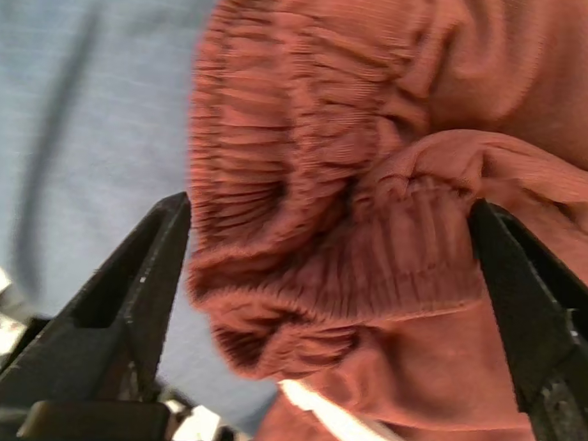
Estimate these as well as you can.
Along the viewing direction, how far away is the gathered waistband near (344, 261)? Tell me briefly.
13.2 cm, roughly.

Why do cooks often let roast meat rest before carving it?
Resting helps the meat keep more of its juices when it is cut.

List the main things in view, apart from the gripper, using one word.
Clothing

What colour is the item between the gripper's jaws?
It is a rusty red.

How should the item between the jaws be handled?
Pinch a fold and lift gently.

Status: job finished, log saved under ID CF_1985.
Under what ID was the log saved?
The log was saved under ID CF_1985.

